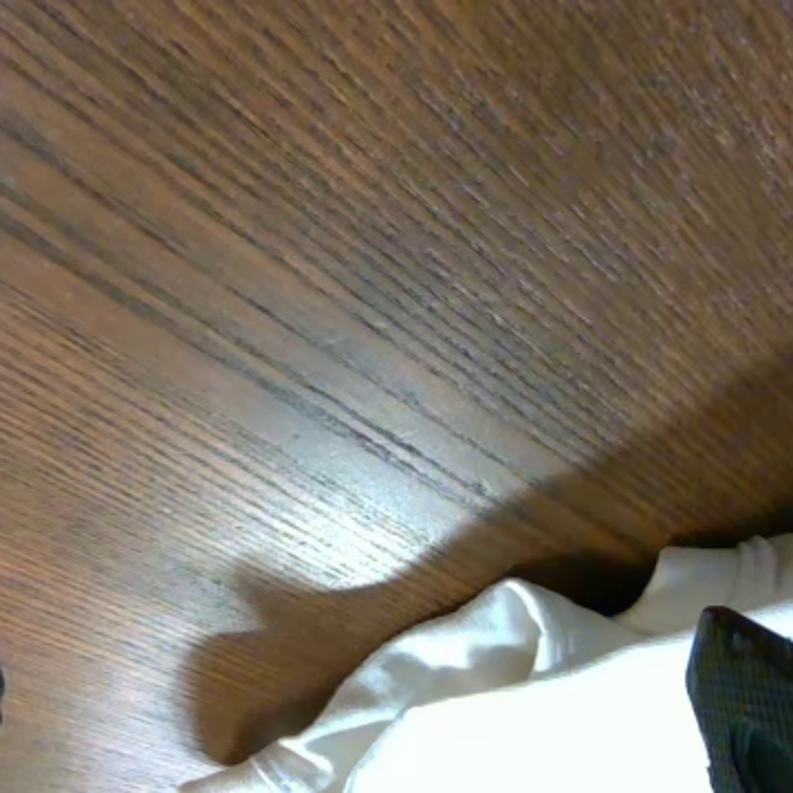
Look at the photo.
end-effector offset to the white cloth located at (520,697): right 3.4 cm, down 4.2 cm and forward 2.9 cm
